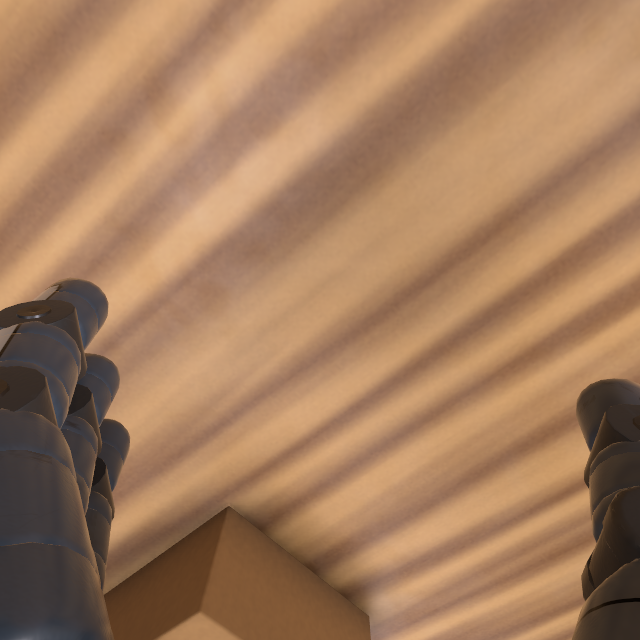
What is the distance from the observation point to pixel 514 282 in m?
0.26

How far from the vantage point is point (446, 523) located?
0.33 metres

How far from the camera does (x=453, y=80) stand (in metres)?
0.22

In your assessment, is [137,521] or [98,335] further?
[137,521]

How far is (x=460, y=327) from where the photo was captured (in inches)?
10.65

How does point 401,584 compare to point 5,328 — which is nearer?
point 5,328

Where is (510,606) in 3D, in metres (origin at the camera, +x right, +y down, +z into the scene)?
(0.153, 0.230, 0.367)

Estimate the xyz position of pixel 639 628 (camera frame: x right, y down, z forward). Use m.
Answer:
(0.044, 0.042, 0.063)

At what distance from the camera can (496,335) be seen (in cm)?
27.2

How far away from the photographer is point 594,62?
21.4 centimetres

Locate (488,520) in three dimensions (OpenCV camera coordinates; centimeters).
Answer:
(12.2, 14.5, 33.1)

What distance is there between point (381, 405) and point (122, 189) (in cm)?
19.8

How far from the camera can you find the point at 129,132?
0.23 meters

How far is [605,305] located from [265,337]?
198 mm

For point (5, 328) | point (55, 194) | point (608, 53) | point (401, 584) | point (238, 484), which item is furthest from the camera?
point (401, 584)

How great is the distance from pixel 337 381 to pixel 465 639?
10.78 inches

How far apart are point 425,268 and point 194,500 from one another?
0.23 m

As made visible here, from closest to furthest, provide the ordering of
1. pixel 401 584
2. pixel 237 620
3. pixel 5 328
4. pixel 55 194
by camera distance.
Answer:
pixel 5 328 → pixel 55 194 → pixel 237 620 → pixel 401 584

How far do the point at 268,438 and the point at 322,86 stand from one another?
8.43 inches

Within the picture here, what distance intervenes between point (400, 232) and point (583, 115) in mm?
103

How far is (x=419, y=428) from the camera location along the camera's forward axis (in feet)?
0.98

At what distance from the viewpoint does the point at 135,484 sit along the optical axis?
0.33m

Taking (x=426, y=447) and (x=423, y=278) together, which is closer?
(x=423, y=278)
